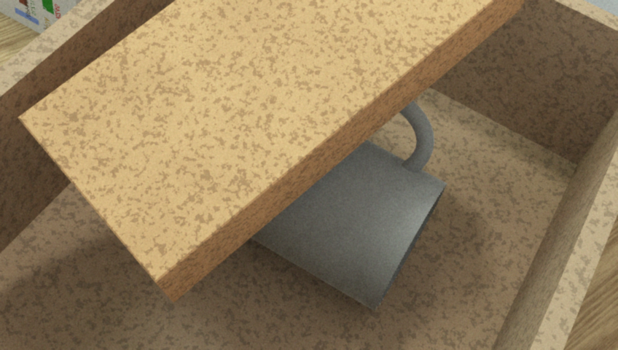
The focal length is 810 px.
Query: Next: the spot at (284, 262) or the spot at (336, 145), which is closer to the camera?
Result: The spot at (336, 145)
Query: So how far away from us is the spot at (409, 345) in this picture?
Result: 48 cm
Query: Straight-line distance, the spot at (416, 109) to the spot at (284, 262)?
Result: 13 cm
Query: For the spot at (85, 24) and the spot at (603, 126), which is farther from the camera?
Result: The spot at (603, 126)
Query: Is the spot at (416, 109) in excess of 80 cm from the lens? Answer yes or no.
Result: No
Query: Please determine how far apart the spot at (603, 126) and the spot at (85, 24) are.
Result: 34 cm
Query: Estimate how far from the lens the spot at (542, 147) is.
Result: 59 cm
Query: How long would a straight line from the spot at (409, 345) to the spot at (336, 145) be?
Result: 15 cm
